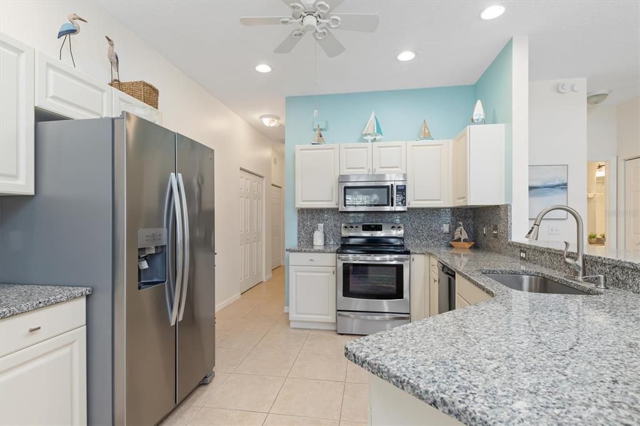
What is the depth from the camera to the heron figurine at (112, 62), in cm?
216.2
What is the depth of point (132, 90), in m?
2.24
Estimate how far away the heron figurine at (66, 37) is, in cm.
182.2
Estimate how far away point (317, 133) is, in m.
3.57
